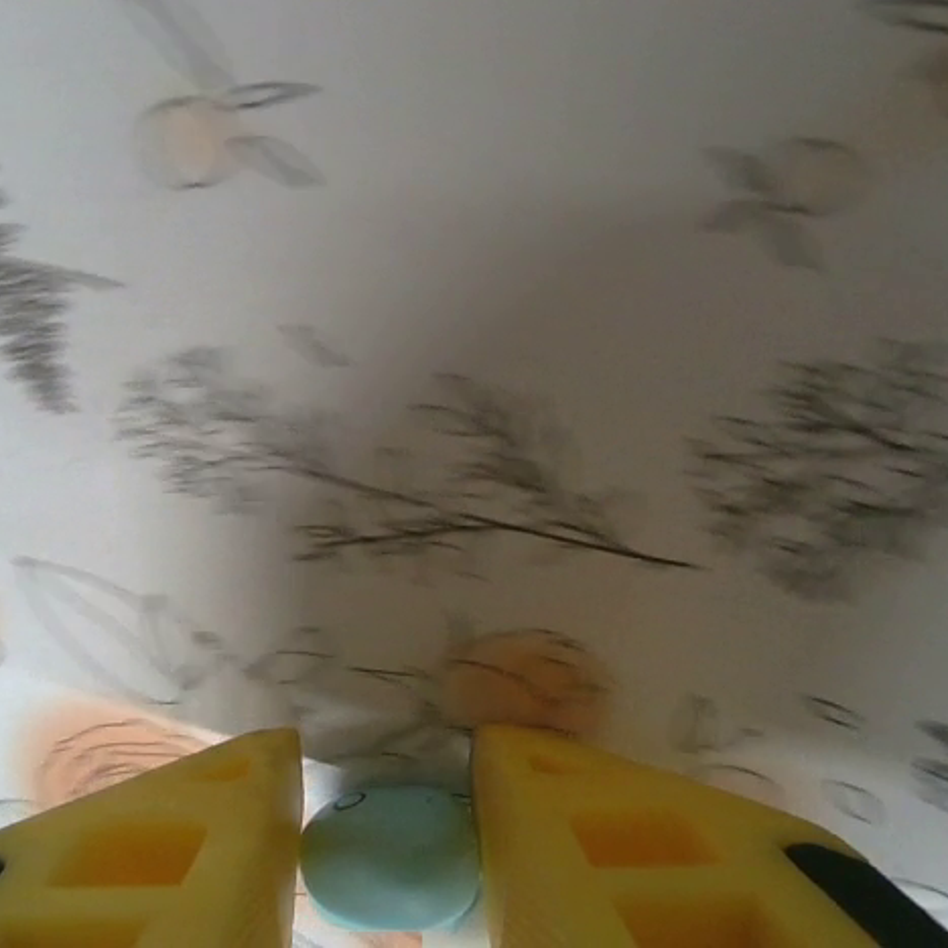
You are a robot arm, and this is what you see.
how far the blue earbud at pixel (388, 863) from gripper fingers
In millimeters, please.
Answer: Around 11 millimeters to the blue earbud at pixel (388, 863).
